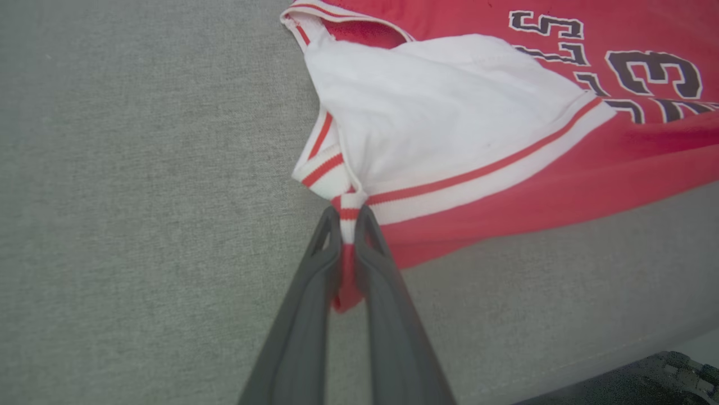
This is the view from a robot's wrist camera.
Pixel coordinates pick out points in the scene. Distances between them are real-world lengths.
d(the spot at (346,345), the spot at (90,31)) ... 269 millimetres
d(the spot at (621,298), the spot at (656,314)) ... 24 millimetres
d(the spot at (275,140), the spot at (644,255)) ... 230 millimetres
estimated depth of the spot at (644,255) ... 159 millimetres
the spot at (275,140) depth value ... 159 millimetres
